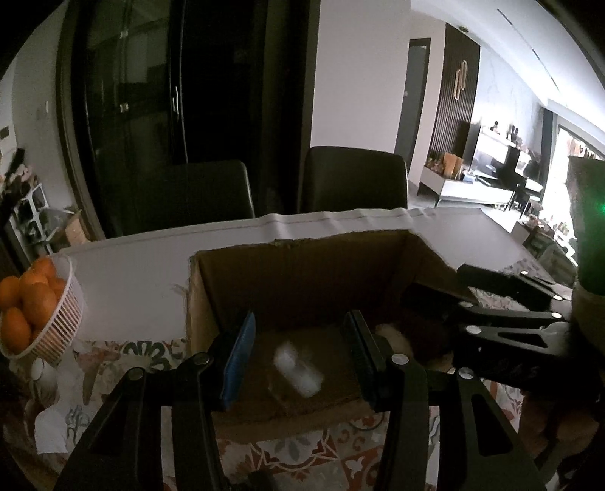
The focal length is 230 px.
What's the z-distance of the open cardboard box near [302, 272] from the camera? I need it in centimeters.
The open cardboard box near [302, 272] sits about 23 centimeters away.

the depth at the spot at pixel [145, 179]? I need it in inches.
Somewhere near 18 inches.

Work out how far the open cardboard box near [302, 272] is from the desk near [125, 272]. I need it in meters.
Approximately 0.37 meters.

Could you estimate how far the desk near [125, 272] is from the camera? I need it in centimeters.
36 centimeters, roughly.

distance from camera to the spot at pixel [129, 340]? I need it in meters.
0.26 meters or so.

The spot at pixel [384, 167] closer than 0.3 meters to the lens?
no

